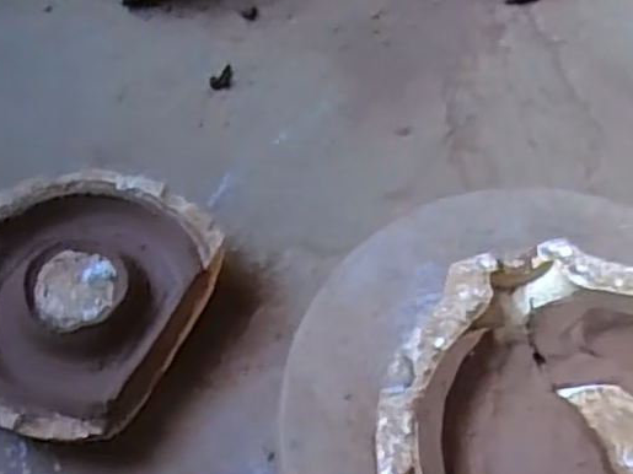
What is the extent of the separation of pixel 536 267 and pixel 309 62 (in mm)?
613

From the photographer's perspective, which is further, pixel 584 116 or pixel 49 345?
pixel 584 116

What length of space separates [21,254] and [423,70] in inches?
22.95

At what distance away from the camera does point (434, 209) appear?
2.139 feet

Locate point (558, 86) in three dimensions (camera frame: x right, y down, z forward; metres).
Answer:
(0.320, -0.197, 1.135)

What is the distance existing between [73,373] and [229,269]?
8.36 inches

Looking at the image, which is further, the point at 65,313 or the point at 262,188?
the point at 262,188

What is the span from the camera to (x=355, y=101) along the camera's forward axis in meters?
1.08

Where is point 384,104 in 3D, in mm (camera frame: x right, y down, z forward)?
(85, -167, 1079)

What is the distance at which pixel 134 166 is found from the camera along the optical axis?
39.44 inches

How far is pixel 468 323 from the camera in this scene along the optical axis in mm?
543

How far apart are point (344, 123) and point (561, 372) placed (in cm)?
56.2

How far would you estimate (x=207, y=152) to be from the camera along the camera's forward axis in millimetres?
1021

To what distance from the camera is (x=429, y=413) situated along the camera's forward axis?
50.5 cm

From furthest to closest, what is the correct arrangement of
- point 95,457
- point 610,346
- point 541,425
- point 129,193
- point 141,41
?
point 141,41 → point 129,193 → point 95,457 → point 610,346 → point 541,425

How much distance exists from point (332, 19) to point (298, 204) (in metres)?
0.34

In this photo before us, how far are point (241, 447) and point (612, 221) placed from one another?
0.41 m

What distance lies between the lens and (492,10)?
1.24 meters

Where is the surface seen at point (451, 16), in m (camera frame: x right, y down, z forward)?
(0.193, -0.314, 1.231)

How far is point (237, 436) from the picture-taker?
32.25 inches

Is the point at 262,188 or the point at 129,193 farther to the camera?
the point at 262,188

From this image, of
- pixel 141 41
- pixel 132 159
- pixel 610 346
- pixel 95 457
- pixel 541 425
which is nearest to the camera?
pixel 541 425

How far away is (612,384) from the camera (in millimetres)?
525
